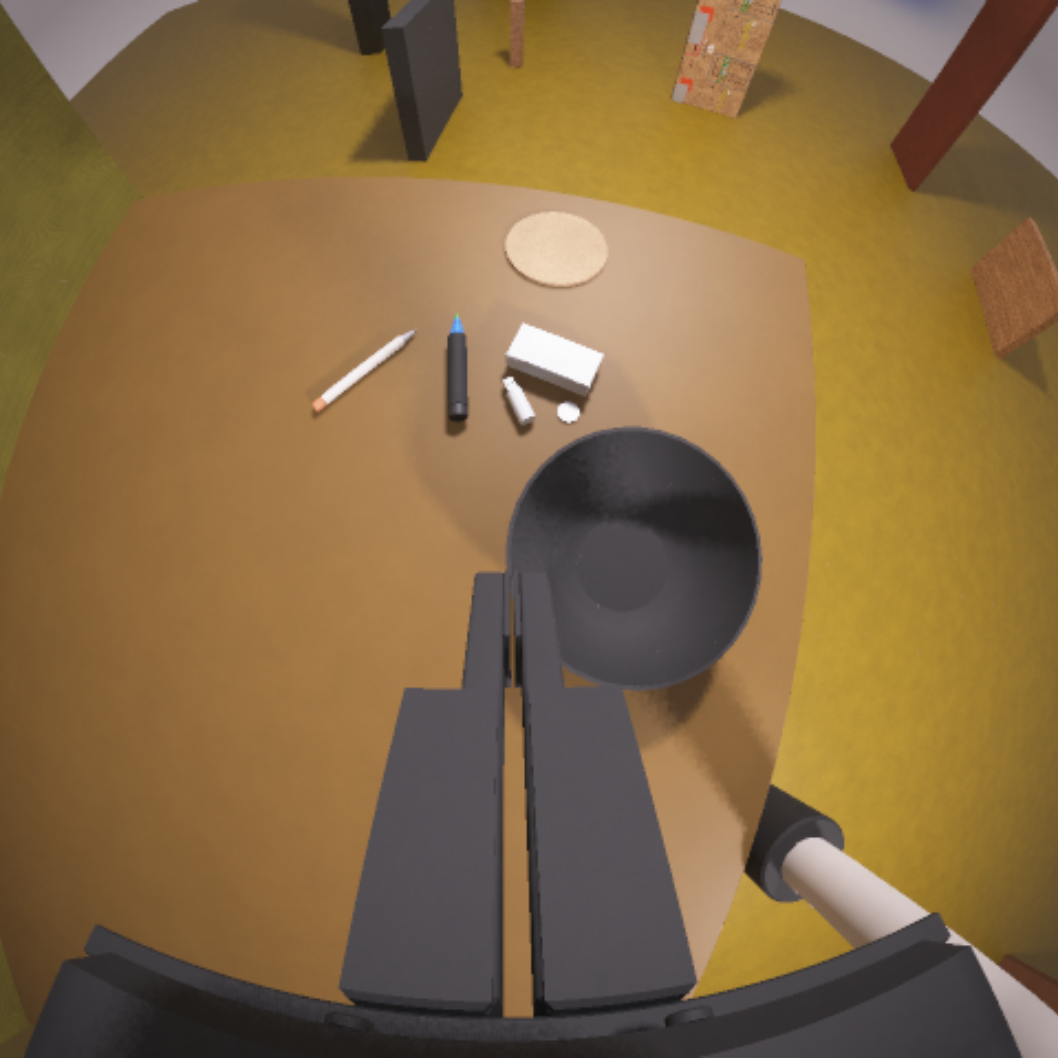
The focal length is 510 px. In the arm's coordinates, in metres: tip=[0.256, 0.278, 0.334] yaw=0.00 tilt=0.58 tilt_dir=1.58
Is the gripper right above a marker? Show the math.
Marker: pixel (457, 373)
Spot straight below the gripper: (513, 609)
Error right in the picture ≈ -0.045 m
Error up in the picture ≈ 0.192 m
Picture right, in the arm's axes = (cos(yaw), sin(yaw)) = (cos(0.00), sin(0.00)) = (1.000, 0.000)
Picture up, in the arm's axes = (-sin(yaw), cos(yaw)) = (0.000, 1.000)
Move = error right × picture right + error up × picture up = -0.045 × (1.000, 0.000) + 0.192 × (0.000, 1.000) = (-0.045, 0.192) m
Goal = tip + move = (0.256, 0.278) + (-0.045, 0.192) = (0.211, 0.470) m
Distance to move = √((-0.045)² + 0.192²) = 0.197 m
Lined up (within 0.02 m)? 0.197 ≥ 0.02, so no
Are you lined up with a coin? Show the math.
Coin: pixel (567, 413)
Spot straight below the gripper: (513, 609)
Error right in the picture ≈ 0.047 m
Error up in the picture ≈ 0.161 m
Picture right, in the arm's axes = (cos(yaw), sin(yaw)) = (cos(0.00), sin(0.00)) = (1.000, 0.000)
Picture up, in the arm's axes = (-sin(yaw), cos(yaw)) = (0.000, 1.000)
Move = error right × picture right + error up × picture up = 0.047 × (1.000, 0.000) + 0.161 × (0.000, 1.000) = (0.047, 0.161) m
Goal = tip + move = (0.256, 0.278) + (0.047, 0.161) = (0.303, 0.439) m
Distance to move = √(0.047² + 0.161²) = 0.168 m
Lined up (within 0.02 m)? 0.168 ≥ 0.02, so no
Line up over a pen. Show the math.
Pen: pixel (362, 371)
Spot straight below the gripper: (513, 609)
Error right in the picture ≈ -0.130 m
Error up in the picture ≈ 0.204 m
Picture right, in the arm's axes = (cos(yaw), sin(yaw)) = (cos(0.00), sin(0.00)) = (1.000, 0.000)
Picture up, in the arm's axes = (-sin(yaw), cos(yaw)) = (0.000, 1.000)
Move = error right × picture right + error up × picture up = -0.130 × (1.000, 0.000) + 0.204 × (0.000, 1.000) = (-0.130, 0.204) m
Goal = tip + move = (0.256, 0.278) + (-0.130, 0.204) = (0.126, 0.482) m
Distance to move = √((-0.130)² + 0.204²) = 0.242 m
Lined up before the move (within 0.02 m)? 0.242 ≥ 0.02, so no
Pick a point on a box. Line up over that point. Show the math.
Box: pixel (554, 360)
Spot straight below the gripper: (513, 609)
Error right in the picture ≈ 0.036 m
Error up in the picture ≈ 0.201 m
Picture right, in the arm's axes = (cos(yaw), sin(yaw)) = (cos(0.00), sin(0.00)) = (1.000, 0.000)
Picture up, in the arm's axes = (-sin(yaw), cos(yaw)) = (0.000, 1.000)
Move = error right × picture right + error up × picture up = 0.036 × (1.000, 0.000) + 0.201 × (0.000, 1.000) = (0.036, 0.201) m
Goal = tip + move = (0.256, 0.278) + (0.036, 0.201) = (0.292, 0.479) m
Distance to move = √(0.036² + 0.201²) = 0.204 m
Lined up before the move (within 0.02 m)? 0.204 ≥ 0.02, so no
